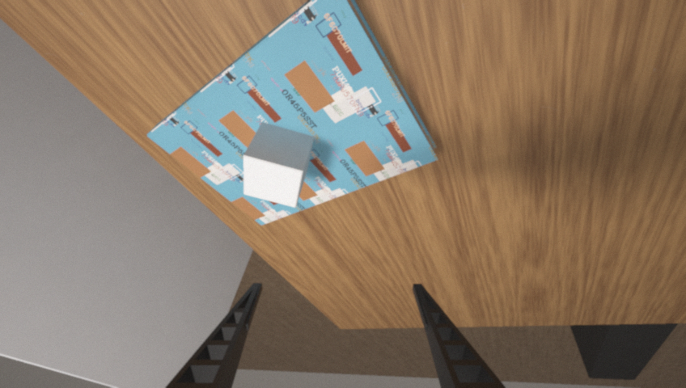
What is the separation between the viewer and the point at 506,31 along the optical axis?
0.192 metres

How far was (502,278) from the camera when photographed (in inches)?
15.92

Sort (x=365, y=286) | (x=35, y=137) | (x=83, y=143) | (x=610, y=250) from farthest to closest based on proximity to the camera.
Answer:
(x=83, y=143) > (x=35, y=137) > (x=365, y=286) > (x=610, y=250)

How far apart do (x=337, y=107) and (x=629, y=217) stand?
304 millimetres

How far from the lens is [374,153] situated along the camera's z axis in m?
0.255

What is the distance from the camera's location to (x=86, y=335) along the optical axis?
1.714ft

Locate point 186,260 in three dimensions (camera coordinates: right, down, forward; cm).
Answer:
(-37.7, 16.1, 72.5)

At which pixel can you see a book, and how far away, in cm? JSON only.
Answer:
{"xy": [307, 96], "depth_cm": 22.5}

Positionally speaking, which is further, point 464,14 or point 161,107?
point 161,107

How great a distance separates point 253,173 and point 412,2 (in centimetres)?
15.8

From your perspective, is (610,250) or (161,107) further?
(610,250)

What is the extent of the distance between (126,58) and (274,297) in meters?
2.734

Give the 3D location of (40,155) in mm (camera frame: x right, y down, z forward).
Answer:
(-514, -65, 511)

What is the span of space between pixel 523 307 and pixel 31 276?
30.12 inches

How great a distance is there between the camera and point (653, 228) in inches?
11.81

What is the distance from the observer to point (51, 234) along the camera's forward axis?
505mm

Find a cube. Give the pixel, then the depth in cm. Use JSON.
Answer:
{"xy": [277, 164], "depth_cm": 22.0}

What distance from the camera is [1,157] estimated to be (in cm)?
46.8

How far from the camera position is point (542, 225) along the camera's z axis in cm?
31.9
